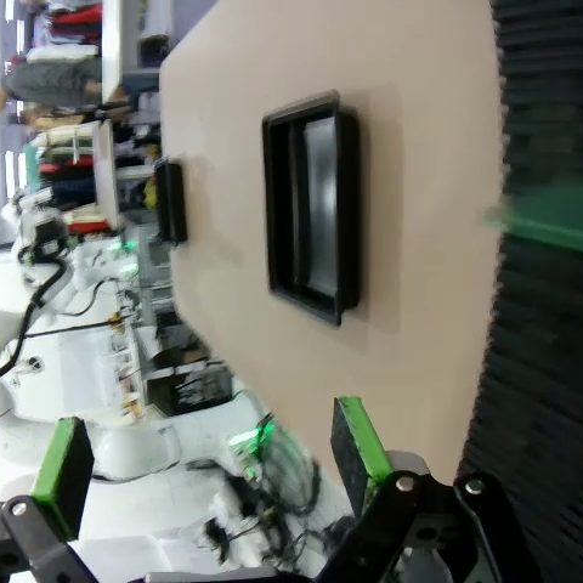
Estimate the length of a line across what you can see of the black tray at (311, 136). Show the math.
Real size: about 19.2 cm
Edge pixels: (310, 100), (314, 314)
Size in pixels = sqrt((314 - 310)^2 + (314 - 100)^2) = 214 px
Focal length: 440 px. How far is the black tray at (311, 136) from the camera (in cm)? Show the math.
Distance = focal length * real size / size in pixels = 440 * 19.2 / 214 = 39.5 cm
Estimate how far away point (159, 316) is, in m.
2.77
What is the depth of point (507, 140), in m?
0.19
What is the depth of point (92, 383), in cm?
260.8
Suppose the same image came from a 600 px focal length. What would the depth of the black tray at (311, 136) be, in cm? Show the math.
Distance = focal length * real size / size in pixels = 600 * 19.2 / 214 = 53.8 cm
